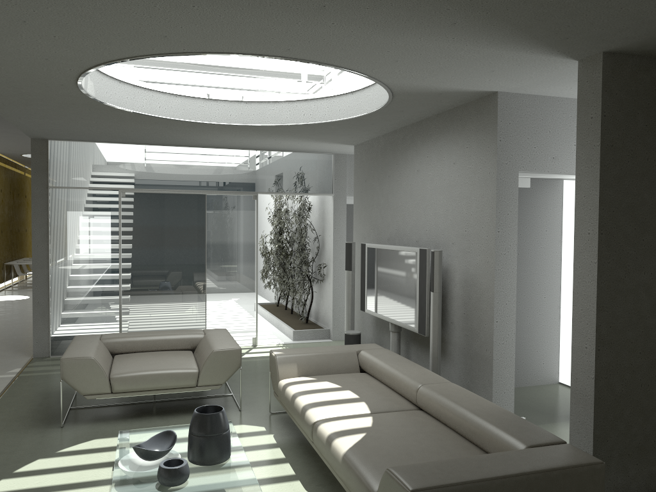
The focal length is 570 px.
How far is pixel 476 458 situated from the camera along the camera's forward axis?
2.66 meters

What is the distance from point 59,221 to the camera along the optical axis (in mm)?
7067

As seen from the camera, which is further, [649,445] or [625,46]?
[649,445]

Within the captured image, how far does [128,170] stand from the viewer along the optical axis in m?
7.29

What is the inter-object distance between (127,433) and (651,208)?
376 cm

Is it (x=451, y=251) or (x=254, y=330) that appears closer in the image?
(x=451, y=251)

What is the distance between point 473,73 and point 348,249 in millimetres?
3248

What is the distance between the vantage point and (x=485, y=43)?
3.22 meters

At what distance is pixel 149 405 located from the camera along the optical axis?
5204mm

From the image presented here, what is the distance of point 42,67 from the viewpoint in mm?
3787

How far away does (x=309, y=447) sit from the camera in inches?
168

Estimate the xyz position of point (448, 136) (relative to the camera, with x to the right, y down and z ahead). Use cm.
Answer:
(107, -97, 506)

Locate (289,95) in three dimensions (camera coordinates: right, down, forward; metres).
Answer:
(-0.38, -1.52, 5.72)

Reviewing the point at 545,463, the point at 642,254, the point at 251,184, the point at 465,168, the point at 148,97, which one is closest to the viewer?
the point at 545,463

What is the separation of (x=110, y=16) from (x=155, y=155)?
4.68 metres

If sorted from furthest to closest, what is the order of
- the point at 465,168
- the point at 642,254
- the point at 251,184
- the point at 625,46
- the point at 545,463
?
1. the point at 251,184
2. the point at 465,168
3. the point at 642,254
4. the point at 625,46
5. the point at 545,463

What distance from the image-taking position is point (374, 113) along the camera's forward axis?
525 centimetres

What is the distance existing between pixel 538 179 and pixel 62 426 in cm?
440

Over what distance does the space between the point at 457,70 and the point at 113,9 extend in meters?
2.17

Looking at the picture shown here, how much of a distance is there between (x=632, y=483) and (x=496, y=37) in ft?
9.30

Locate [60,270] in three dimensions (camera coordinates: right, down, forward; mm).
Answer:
(-3339, 300, 7092)

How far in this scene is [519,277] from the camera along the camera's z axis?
4.66 m

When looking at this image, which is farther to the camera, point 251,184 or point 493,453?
point 251,184
